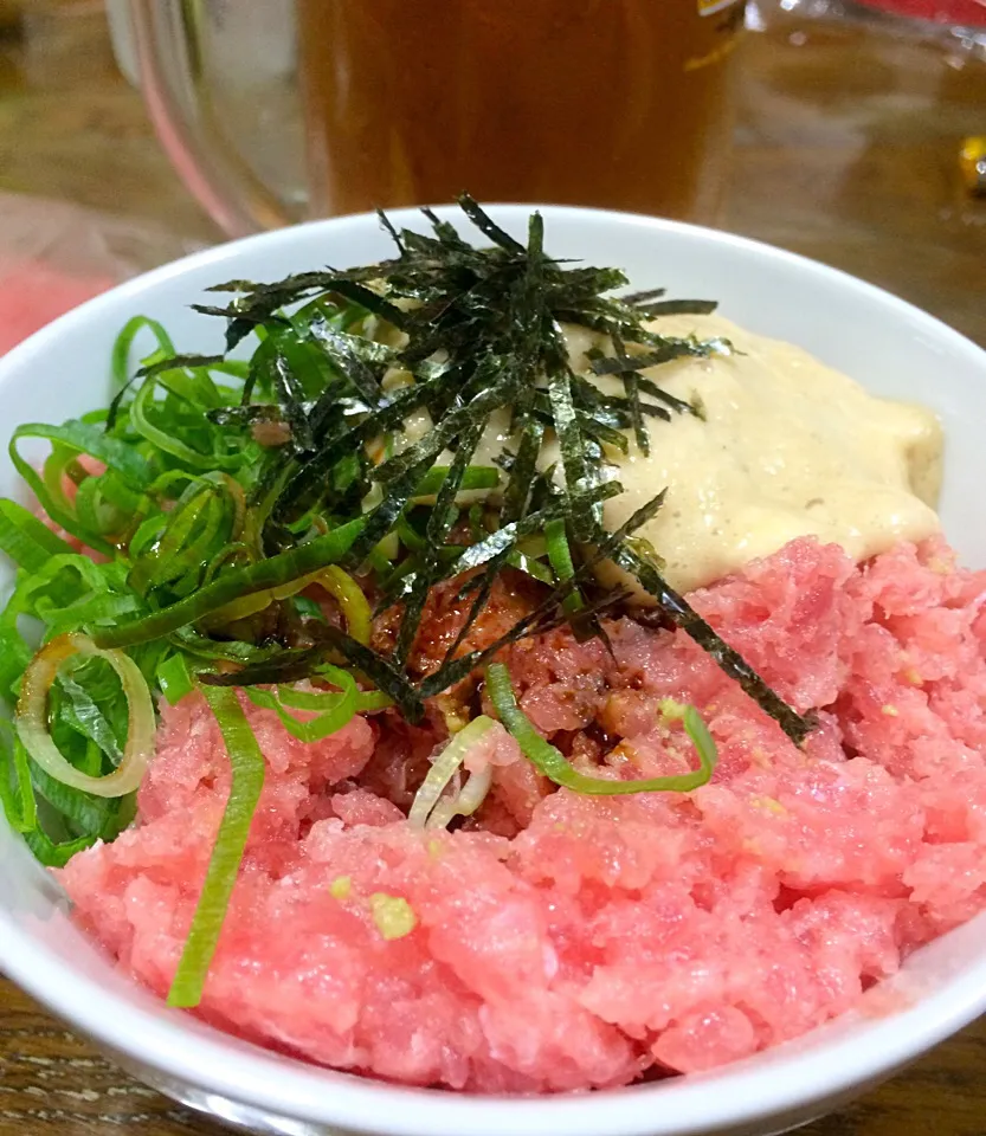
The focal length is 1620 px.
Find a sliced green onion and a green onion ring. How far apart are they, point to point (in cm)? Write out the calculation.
Sliced green onion: at (223, 847), depth ~ 16.9 cm
Green onion ring: at (39, 717), depth ~ 18.7 cm
Offset in the image plane ~ 2.7 cm
Depth offset = 18.7 - 16.9 = 1.8 cm
Total distance = sqrt(offset in the image plane**2 + depth offset**2) = sqrt(2.7**2 + 1.8**2) = 3.2 cm
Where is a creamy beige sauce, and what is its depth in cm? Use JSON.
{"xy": [758, 458], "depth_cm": 21.5}
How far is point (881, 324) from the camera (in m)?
0.242
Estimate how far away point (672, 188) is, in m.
0.283
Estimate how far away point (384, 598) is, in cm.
19.6
